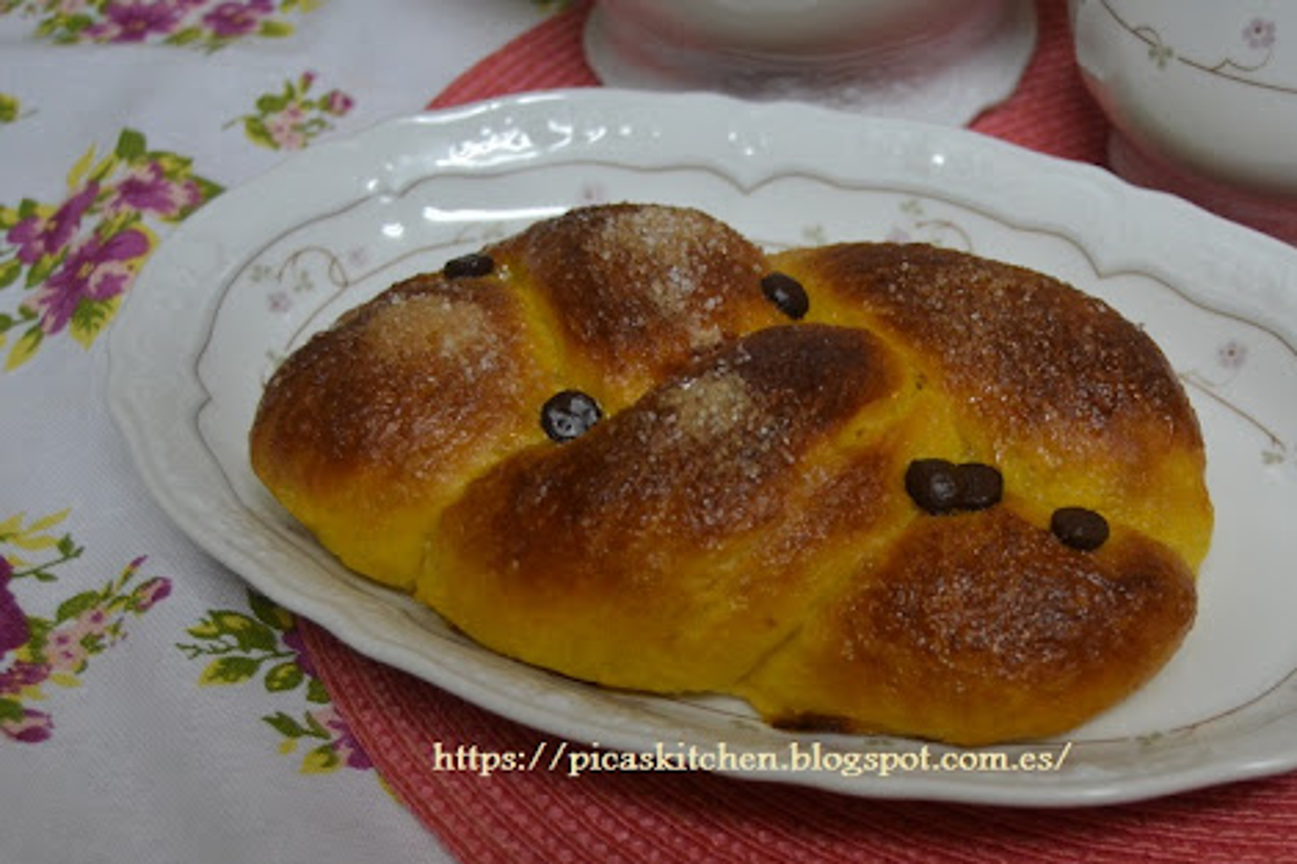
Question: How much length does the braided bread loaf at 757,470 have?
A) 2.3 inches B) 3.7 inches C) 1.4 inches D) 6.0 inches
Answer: D

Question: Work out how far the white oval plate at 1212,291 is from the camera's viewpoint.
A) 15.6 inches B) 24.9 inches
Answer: A

